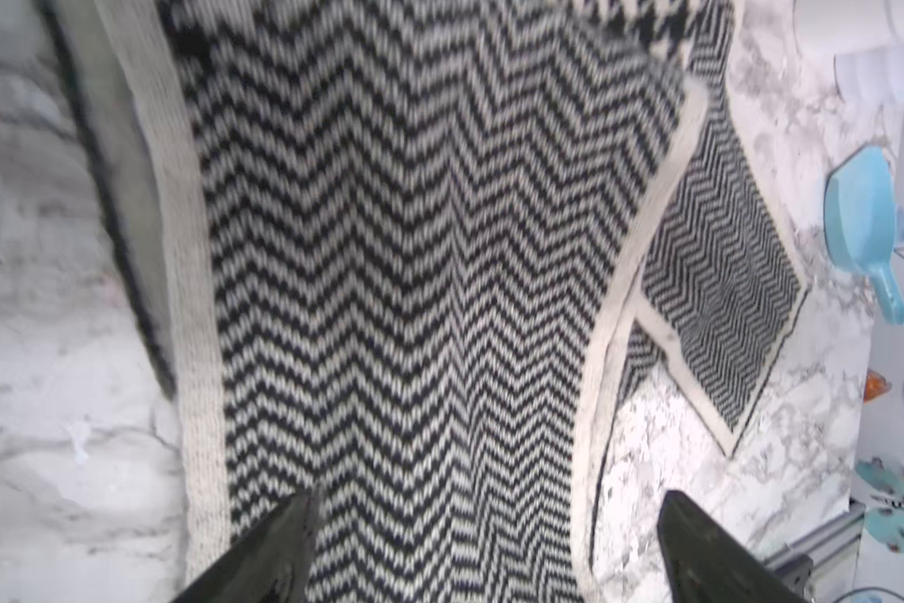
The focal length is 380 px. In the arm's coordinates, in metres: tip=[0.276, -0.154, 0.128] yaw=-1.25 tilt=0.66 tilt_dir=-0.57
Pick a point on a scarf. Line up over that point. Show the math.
Scarf: pixel (400, 239)
Where the gripper would land: (373, 396)
Error right in the picture ≈ 0.012 m
Error up in the picture ≈ 0.067 m
Picture right, in the arm's axes = (cos(yaw), sin(yaw)) = (cos(-1.25), sin(-1.25)) = (0.315, -0.949)
Picture up, in the arm's axes = (-sin(yaw), cos(yaw)) = (0.949, 0.315)
Move = error right · picture right + error up · picture up = 0.012 · (0.315, -0.949) + 0.067 · (0.949, 0.315) = (0.067, 0.010) m
Goal = tip + move = (0.276, -0.154) + (0.067, 0.010) = (0.343, -0.144) m
Length of the move = √(0.067² + 0.010²) = 0.068 m
Lined up before moving (within 0.02 m)? 0.068 ≥ 0.02, so no
